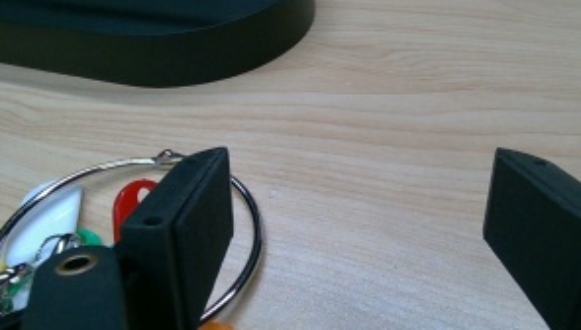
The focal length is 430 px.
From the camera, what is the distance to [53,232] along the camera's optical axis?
0.15m

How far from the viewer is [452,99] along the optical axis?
0.649ft

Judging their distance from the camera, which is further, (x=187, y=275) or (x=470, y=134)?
(x=470, y=134)

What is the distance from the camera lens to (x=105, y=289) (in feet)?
0.21

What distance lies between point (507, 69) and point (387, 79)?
6.3cm

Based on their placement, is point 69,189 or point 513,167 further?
point 69,189

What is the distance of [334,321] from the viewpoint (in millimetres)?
130

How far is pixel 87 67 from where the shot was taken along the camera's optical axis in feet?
0.75

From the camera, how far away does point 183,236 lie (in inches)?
2.90

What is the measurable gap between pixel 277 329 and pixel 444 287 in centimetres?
5.4

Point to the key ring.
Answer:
(244, 222)

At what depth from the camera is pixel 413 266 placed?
0.14 m

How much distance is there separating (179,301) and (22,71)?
0.23m

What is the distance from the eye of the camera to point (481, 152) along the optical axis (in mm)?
173

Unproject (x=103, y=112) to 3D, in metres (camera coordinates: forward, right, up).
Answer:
(0.213, -0.090, 0.025)

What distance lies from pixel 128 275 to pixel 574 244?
0.247 ft

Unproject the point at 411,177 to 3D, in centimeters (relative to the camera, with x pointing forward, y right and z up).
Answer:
(16.6, 4.8, -0.5)

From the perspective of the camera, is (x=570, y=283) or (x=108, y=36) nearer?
(x=570, y=283)
